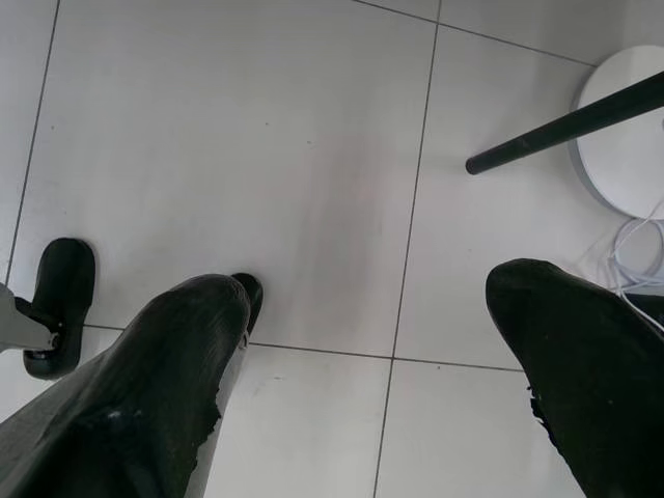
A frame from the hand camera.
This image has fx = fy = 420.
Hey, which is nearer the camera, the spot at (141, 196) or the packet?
not found
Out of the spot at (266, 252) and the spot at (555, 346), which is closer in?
the spot at (555, 346)
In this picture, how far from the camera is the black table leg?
44.9 centimeters
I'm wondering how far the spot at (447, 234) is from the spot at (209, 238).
37.7 centimeters
